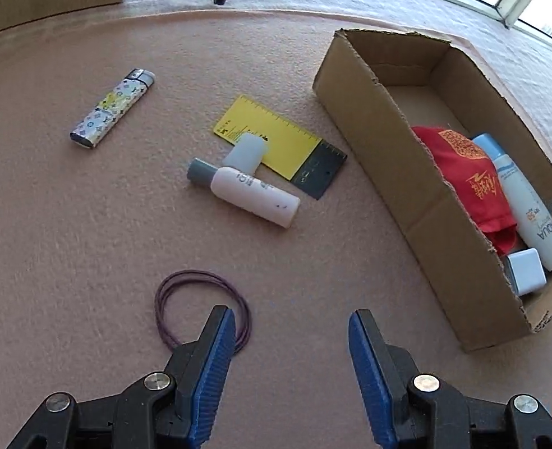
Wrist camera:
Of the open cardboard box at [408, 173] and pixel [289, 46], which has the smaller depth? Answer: the open cardboard box at [408, 173]
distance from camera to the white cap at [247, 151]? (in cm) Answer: 22.4 centimeters
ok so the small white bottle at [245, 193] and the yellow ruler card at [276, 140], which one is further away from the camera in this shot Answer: the yellow ruler card
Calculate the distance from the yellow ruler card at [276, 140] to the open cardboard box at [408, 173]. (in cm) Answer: 9.7 centimeters
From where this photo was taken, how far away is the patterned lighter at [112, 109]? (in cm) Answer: 21.7 centimeters
